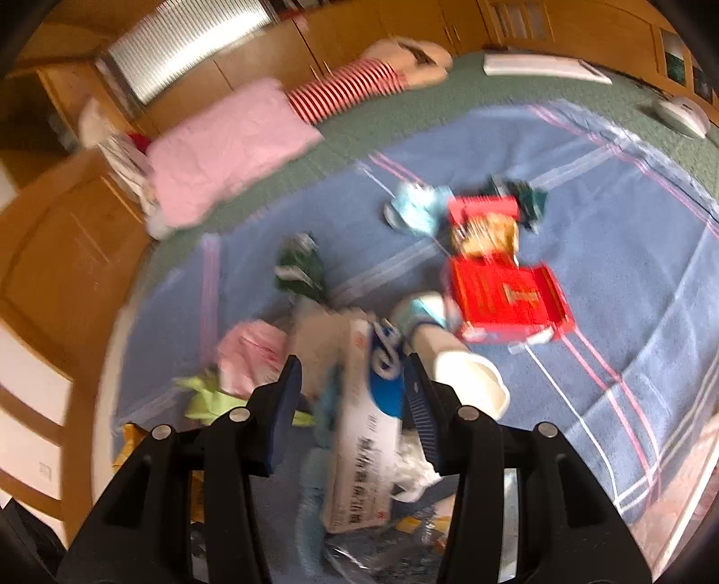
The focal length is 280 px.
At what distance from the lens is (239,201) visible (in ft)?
1.980

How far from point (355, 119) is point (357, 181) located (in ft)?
1.299

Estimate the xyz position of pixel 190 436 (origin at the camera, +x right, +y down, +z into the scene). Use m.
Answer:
(-0.053, 0.047, 0.069)

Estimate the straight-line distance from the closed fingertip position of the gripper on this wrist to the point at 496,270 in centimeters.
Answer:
13.0

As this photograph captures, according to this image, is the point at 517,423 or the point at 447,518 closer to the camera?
the point at 447,518

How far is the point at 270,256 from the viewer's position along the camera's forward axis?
15.12 inches

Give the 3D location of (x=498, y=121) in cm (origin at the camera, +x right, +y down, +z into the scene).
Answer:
(26.4, -31.6, 39.2)

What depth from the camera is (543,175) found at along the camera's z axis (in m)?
0.276

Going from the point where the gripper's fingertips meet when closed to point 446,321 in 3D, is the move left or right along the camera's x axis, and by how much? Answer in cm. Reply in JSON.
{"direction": "right", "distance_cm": 5.9}

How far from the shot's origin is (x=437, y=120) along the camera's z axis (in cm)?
48.3

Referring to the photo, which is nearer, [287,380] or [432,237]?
[287,380]

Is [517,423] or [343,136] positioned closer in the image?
[517,423]

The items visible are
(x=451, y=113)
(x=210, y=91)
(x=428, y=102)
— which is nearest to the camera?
(x=451, y=113)

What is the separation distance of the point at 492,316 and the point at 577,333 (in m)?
0.089

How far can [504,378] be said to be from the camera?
0.574 feet

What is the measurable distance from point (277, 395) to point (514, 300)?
163 millimetres

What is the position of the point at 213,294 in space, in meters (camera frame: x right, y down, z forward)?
(-0.220, 0.003, 0.387)

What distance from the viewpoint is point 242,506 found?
0.043 metres

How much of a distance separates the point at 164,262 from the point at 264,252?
0.428 m

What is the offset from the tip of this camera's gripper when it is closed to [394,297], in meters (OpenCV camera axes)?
(0.035, -0.031, 0.130)

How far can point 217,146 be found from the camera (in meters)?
0.628

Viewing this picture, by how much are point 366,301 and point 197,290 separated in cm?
30.7

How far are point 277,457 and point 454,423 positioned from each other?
0.055 metres

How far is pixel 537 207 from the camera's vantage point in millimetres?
198

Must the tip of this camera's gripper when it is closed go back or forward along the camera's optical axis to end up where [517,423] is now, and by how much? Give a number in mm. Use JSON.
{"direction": "forward", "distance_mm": 22}

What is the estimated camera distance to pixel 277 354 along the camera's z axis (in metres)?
0.213

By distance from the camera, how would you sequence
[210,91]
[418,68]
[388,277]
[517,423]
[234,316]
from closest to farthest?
[517,423], [388,277], [234,316], [418,68], [210,91]
